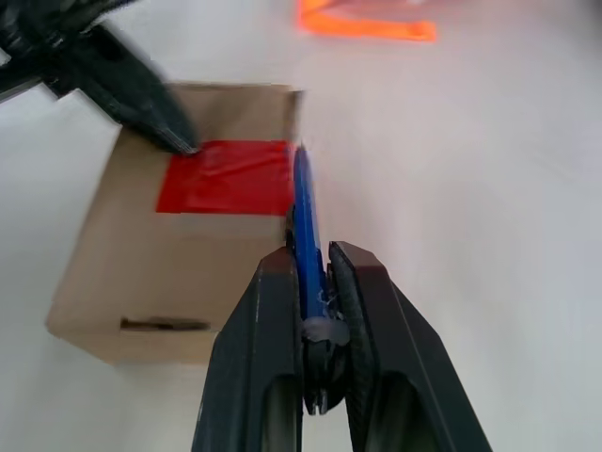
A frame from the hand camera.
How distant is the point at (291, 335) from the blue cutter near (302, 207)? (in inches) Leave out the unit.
2.0
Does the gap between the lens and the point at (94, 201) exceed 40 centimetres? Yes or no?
no
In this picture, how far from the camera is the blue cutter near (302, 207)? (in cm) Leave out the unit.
10.6
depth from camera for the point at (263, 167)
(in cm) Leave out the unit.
17.5
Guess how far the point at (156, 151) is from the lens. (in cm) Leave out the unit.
17.8
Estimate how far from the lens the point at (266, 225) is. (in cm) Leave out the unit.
15.6
